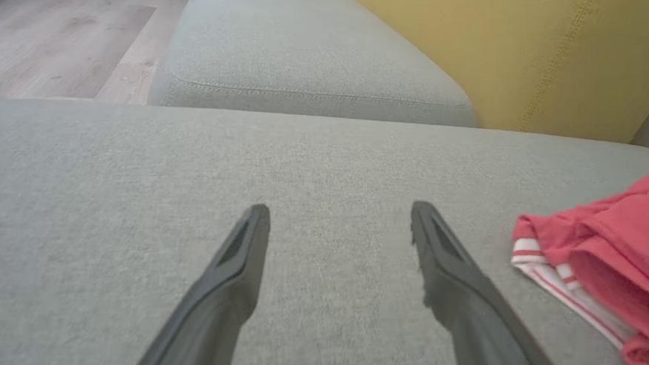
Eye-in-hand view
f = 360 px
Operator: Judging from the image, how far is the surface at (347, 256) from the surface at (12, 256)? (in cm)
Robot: 18.3
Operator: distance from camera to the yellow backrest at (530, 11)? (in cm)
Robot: 58.6
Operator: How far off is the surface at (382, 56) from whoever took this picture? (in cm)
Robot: 66.6
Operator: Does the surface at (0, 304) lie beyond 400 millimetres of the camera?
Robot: nope
